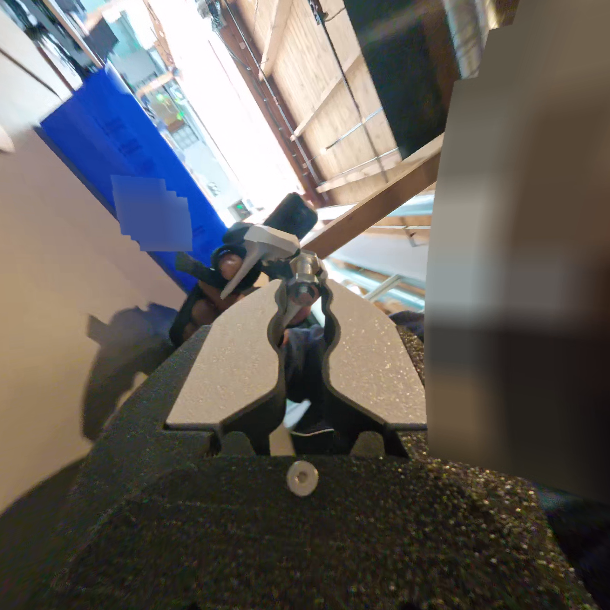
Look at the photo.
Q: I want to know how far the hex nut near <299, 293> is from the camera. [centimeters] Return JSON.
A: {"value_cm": 13.4}
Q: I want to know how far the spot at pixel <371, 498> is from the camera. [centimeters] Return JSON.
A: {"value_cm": 4.6}
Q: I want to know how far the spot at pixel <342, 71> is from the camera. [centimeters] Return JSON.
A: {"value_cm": 302.9}
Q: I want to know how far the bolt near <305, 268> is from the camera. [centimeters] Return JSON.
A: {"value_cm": 14.7}
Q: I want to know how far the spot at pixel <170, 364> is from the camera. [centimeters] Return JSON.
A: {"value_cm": 7.8}
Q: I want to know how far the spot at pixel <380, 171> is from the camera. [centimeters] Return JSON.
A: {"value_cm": 382.5}
